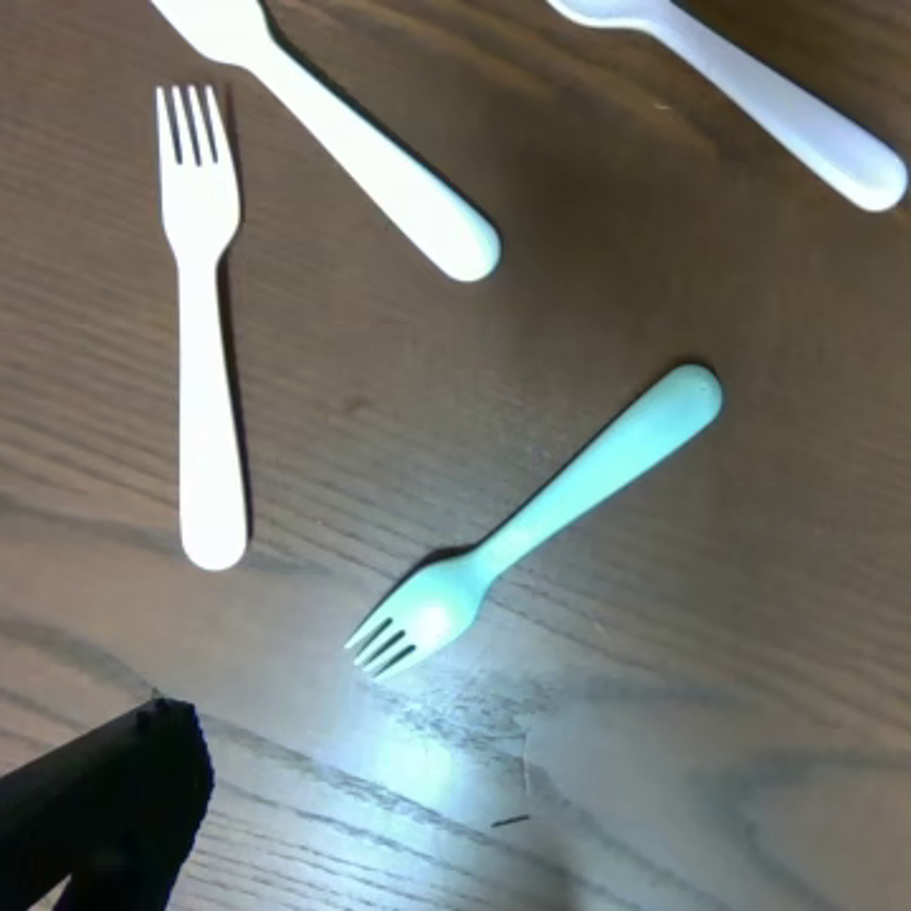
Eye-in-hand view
> Left or right: where is the white spoon at pixel (828,140) relative to the jaws?
right
> What distance lies between the white plastic fork at pixel (428,611) and the tips of the gripper (cm)? Leave out the unit.
19.1
> Is the gripper to the left of the white handle at pixel (664,418) in the image? Reply YES or NO.
YES
> If we only count the gripper's forward direction, how far is the white handle at pixel (664,418) from the fingertips (cm)? Leave out the unit.
19.1
> How far does the hand have to reach forward to get level with the white spoon at pixel (828,140) (cm)? Leave out the unit.
23.3
